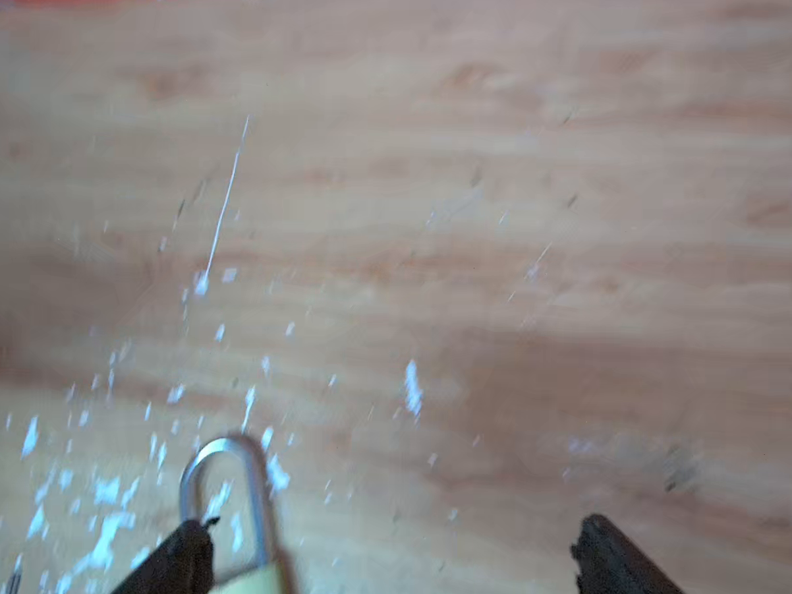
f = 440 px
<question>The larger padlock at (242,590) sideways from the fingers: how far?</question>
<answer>78 mm left</answer>
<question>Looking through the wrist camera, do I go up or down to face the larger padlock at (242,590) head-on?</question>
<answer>down</answer>
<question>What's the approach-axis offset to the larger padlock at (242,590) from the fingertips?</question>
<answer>80 mm</answer>
